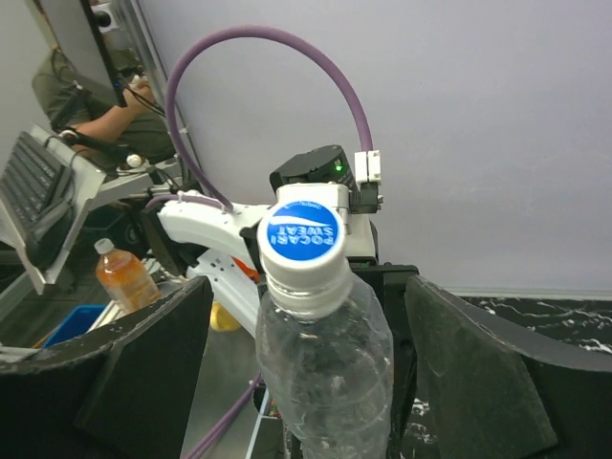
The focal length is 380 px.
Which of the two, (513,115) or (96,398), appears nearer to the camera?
(96,398)

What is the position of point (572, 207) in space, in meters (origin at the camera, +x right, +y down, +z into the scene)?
(0.469, -0.046, 0.662)

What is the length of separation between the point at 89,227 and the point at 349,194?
7.359 feet

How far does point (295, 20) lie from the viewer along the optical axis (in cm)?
57.3

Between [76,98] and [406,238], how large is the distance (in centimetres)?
102.4

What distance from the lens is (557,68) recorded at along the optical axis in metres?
0.54

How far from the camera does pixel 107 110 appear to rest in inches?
46.79

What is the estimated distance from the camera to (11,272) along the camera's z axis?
210.5 centimetres

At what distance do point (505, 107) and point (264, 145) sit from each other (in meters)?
0.42

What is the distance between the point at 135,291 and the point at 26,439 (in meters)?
0.80

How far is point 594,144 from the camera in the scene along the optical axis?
23.25 inches

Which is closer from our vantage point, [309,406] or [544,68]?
[309,406]

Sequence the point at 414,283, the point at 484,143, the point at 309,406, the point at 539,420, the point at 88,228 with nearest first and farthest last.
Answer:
the point at 539,420
the point at 414,283
the point at 309,406
the point at 484,143
the point at 88,228

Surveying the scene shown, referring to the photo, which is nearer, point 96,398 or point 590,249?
point 96,398

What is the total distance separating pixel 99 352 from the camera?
7.5cm

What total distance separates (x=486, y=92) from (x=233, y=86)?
0.42 m

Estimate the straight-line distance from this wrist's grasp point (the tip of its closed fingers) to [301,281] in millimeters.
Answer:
30

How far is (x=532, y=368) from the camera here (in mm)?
63

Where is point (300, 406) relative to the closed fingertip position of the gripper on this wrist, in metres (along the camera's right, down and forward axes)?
(-0.002, 0.057, 0.014)

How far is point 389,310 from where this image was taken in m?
0.23

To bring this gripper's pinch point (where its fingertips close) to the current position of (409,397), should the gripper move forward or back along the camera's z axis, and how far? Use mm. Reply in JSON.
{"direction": "forward", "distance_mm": 87}

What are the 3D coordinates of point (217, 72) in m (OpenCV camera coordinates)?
(-0.159, -0.279, 0.644)

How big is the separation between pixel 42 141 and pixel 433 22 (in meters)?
0.71

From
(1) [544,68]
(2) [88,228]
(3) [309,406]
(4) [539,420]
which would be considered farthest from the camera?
(2) [88,228]

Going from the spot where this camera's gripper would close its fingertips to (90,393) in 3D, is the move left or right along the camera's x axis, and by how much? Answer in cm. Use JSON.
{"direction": "left", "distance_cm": 3.9}

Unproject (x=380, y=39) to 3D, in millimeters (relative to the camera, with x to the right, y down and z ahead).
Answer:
(107, -295, 565)

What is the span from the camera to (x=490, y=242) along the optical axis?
2.430ft
